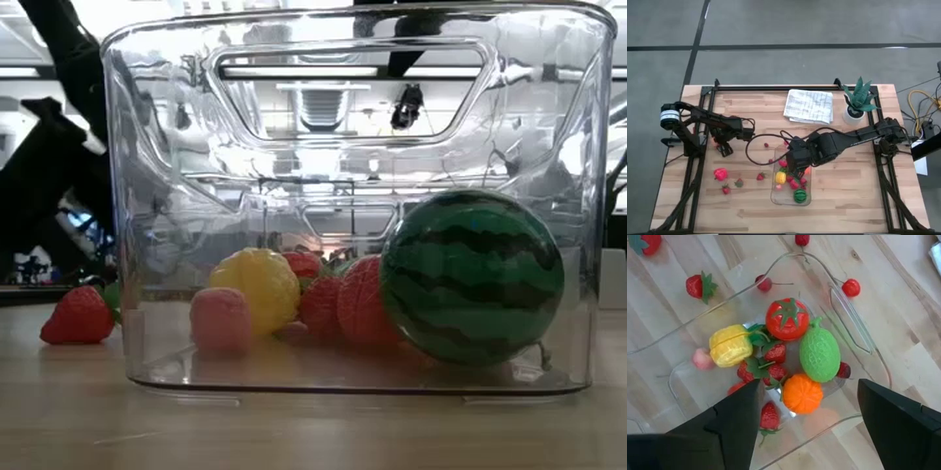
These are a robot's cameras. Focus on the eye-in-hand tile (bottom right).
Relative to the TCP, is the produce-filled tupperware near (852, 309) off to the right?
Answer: yes
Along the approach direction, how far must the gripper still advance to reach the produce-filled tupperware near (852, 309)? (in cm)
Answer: Estimated 20.9 centimetres.
